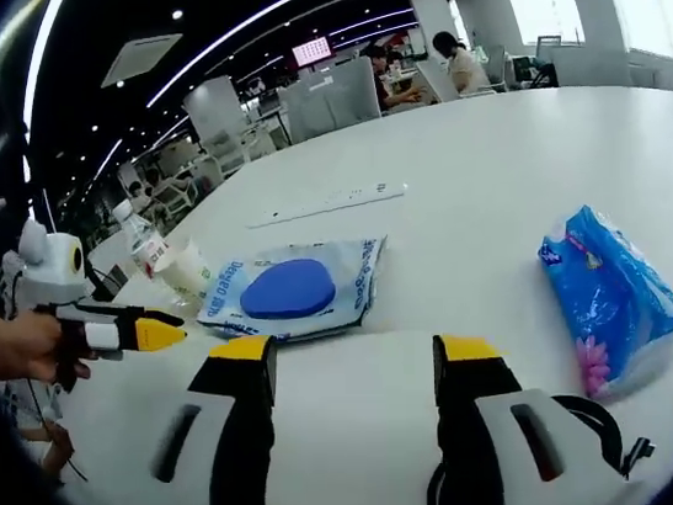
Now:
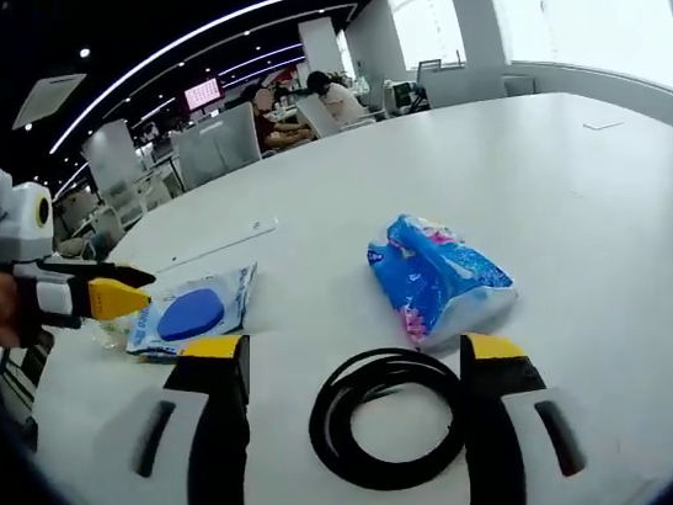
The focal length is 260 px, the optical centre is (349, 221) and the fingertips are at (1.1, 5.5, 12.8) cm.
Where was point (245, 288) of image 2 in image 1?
[371, 270]
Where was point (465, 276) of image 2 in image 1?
[670, 312]
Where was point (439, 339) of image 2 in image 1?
[620, 387]
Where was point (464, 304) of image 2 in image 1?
[658, 349]
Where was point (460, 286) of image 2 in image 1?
[662, 324]
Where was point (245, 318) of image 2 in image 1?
[368, 312]
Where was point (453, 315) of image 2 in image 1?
[644, 361]
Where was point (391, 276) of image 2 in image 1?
[570, 287]
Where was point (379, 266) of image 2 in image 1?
[556, 271]
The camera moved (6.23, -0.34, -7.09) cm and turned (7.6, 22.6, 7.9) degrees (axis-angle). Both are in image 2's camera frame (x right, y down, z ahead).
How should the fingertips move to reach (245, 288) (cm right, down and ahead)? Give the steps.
Match in image 1: (371, 270)
Lens distortion: too large to triangulate
Depth by eye ≈ 29.3 cm
Right of the camera ≈ -12.7 cm
Down from the camera ≈ 8.2 cm
Offset = (right, down, depth) − fingertips = (-12.7, 8.2, 29.3) − (1.1, 5.5, 12.8) = (-13.8, 2.7, 16.5) cm
Between the fingers? no
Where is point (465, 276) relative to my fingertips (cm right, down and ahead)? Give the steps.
Match in image 1: (670, 312)
Lens distortion: too large to triangulate
Depth by eye ≈ 17.7 cm
Right of the camera ≈ 8.7 cm
Down from the camera ≈ 4.1 cm
Offset = (right, down, depth) − fingertips = (8.7, 4.1, 17.7) − (1.1, 5.5, 12.8) = (7.6, -1.4, 4.9) cm
Between the fingers? no
